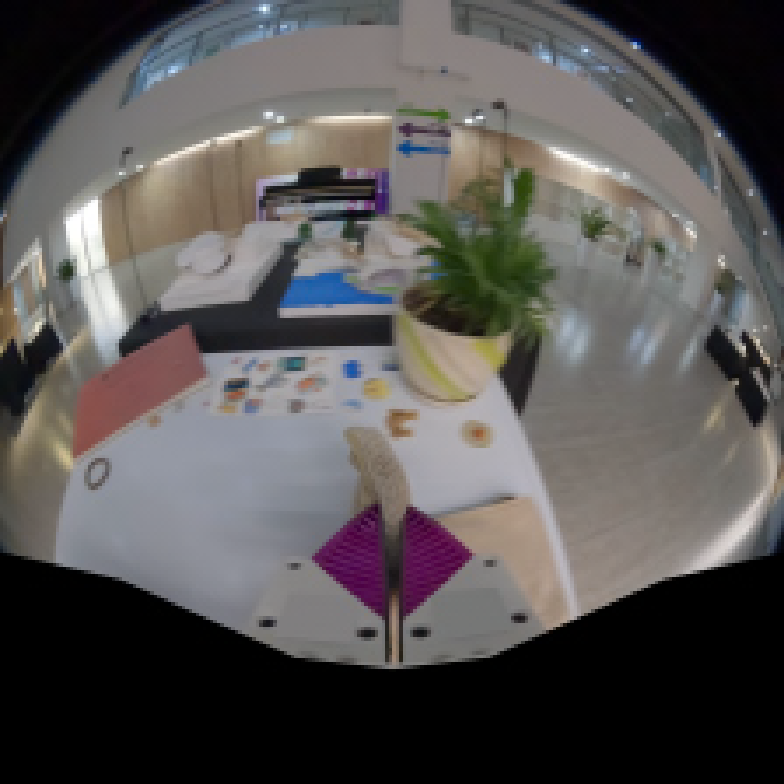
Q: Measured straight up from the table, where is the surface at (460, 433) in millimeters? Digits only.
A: 0
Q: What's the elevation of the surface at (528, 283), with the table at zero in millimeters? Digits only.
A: 223
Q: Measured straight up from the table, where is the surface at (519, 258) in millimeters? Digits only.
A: 246
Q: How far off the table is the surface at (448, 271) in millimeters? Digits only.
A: 212
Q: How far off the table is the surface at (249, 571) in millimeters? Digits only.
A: 0
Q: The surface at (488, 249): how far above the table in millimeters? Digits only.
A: 248
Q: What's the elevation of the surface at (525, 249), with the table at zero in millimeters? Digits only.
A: 257
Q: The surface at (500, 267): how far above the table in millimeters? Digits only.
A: 231
